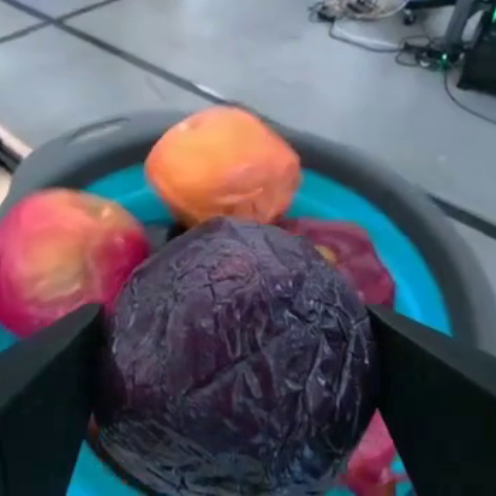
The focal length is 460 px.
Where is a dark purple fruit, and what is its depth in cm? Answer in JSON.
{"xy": [147, 356], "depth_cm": 8.4}
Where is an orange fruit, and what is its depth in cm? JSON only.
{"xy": [222, 166], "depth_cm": 17.0}
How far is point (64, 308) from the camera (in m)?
0.152
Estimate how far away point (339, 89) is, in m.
2.331
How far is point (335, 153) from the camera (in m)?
0.223
